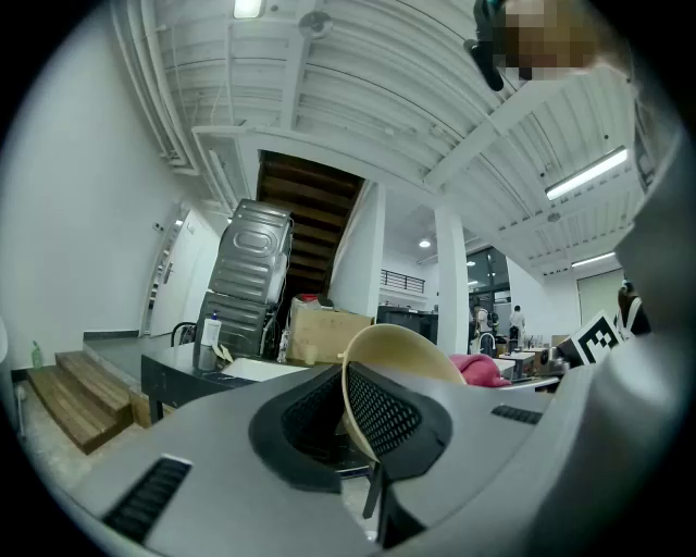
[request] Work out how far the bowl at (x=397, y=354) is from the camera's viewpoint. Measure in m.
[reply] 0.14
[request] The spot at (x=395, y=231) vs the spot at (x=280, y=245): is the first one nearer the camera?
[reply] No.
[request] So how far away from us is the spot at (x=212, y=251) in this picture in m?
[reply] 2.63
[request] How much further from the camera does the spot at (x=333, y=224) appear to be than the spot at (x=430, y=178) in m?
[reply] 0.53
[request] Find the distance between the bowl at (x=397, y=354) and the spot at (x=212, y=251). Measure in m.
[reply] 3.70
[request] What distance is there between the spot at (x=280, y=245) and the spot at (x=333, y=224) in m?
[reply] 1.10
